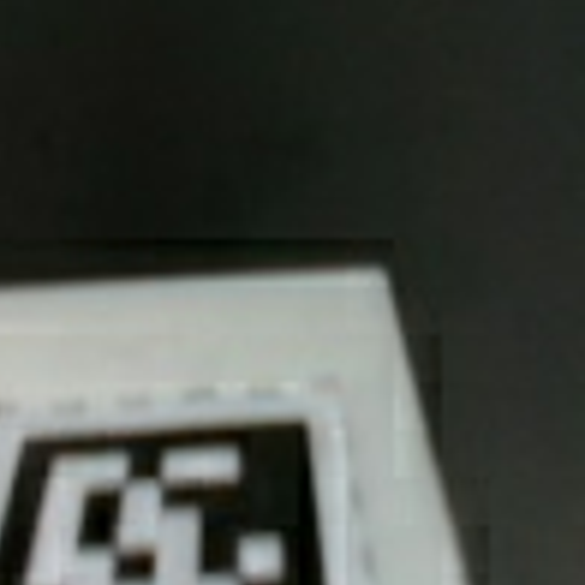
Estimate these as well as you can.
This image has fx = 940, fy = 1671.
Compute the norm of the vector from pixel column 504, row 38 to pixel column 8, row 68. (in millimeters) 69 mm
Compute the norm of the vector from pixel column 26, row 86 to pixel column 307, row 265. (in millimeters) 42 mm
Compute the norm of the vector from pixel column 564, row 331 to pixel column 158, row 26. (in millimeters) 65 mm
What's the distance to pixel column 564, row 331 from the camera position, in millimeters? 142 mm
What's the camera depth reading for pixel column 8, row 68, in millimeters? 130 mm
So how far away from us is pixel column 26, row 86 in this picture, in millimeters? 130 mm
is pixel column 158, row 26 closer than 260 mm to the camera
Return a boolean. true
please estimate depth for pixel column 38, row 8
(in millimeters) 129 mm
